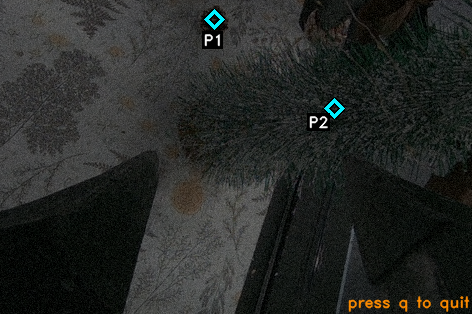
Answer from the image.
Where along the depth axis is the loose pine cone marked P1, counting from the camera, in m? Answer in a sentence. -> The range from the camera to the loose pine cone marked P1 is 0.423 meters.
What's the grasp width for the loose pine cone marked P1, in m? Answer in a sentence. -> A gripper closing on the loose pine cone marked P1 needs an opening of about 0.037 meters.
